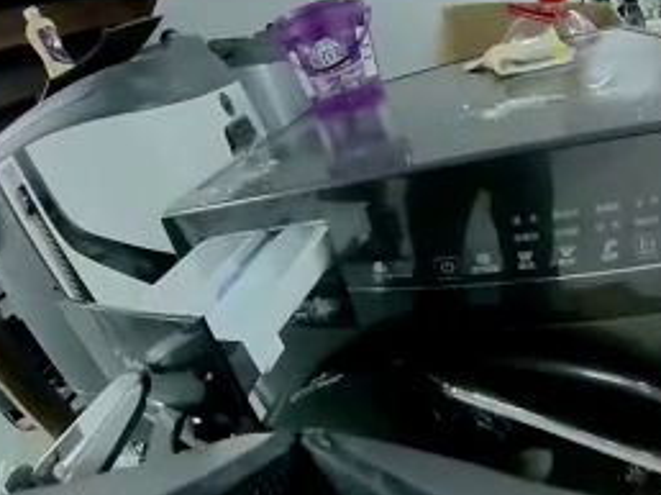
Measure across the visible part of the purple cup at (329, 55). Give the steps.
Real size ≈ 13.3 cm
Edge pixels: (299, 71), (371, 36)
Apparent size = √((371 - 299)² + (71 - 36)²) = 80 px
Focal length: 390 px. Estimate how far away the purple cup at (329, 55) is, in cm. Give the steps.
Depth = focal length · real size / apparent size = 390 · 13.3 / 80 = 64.8 cm
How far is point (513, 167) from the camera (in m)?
0.222
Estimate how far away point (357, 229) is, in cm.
29.1
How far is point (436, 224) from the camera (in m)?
0.261
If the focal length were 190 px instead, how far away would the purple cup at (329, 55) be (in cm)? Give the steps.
Depth = focal length · real size / apparent size = 190 · 13.3 / 80 = 31.6 cm
